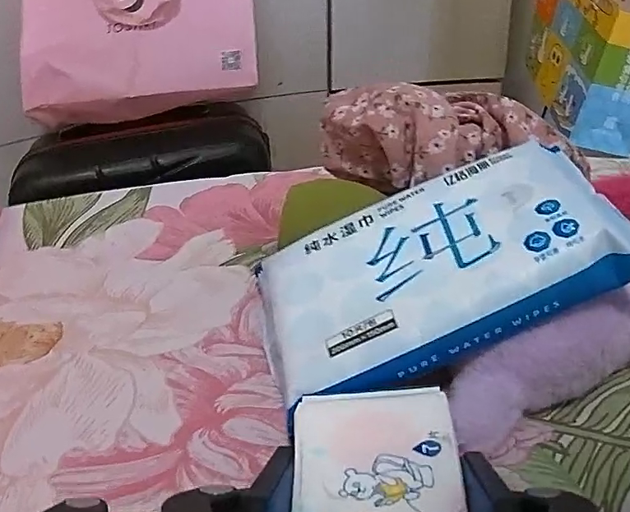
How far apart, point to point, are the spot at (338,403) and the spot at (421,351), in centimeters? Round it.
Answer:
3 centimeters
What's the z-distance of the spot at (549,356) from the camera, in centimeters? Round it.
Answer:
17 centimeters
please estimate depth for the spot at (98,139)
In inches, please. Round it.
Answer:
30 inches
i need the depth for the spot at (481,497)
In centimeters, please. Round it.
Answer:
11 centimeters
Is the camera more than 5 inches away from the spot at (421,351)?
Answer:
yes
